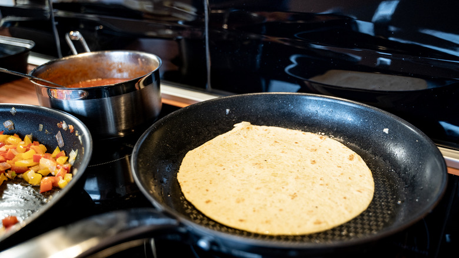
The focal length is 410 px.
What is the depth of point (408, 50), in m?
0.493
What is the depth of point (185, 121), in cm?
52.5
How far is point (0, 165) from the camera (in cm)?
48.0
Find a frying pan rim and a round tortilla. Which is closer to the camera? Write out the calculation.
Frying pan rim: at (279, 243), depth ≈ 32.0 cm
Round tortilla: at (276, 180), depth ≈ 45.7 cm
Depths: 32.0 < 45.7
Closer to the camera: frying pan rim
